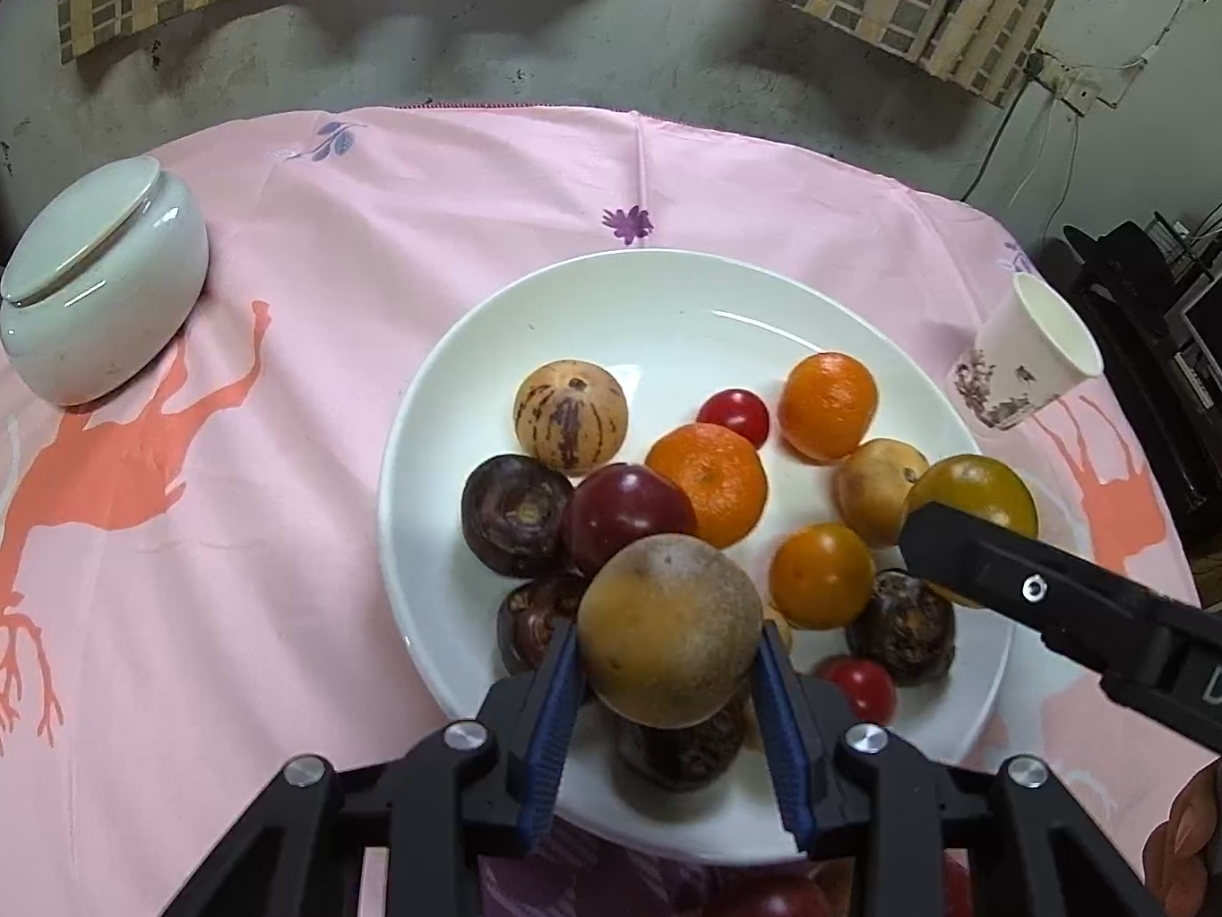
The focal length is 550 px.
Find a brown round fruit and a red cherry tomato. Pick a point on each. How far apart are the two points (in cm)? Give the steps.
Brown round fruit: at (572, 410), depth ≈ 18.2 cm
Red cherry tomato: at (741, 410), depth ≈ 21.4 cm
Gap across the image ≈ 6.1 cm
Depth gap = 21.4 - 18.2 = 3.2 cm
Distance = sqrt(gap across the image^2 + depth gap^2) = sqrt(6.1^2 + 3.2^2) = 6.9 cm
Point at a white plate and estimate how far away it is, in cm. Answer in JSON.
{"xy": [686, 326], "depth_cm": 25.4}
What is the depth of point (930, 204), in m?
0.417
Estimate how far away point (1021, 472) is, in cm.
28.5
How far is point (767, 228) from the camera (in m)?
0.325
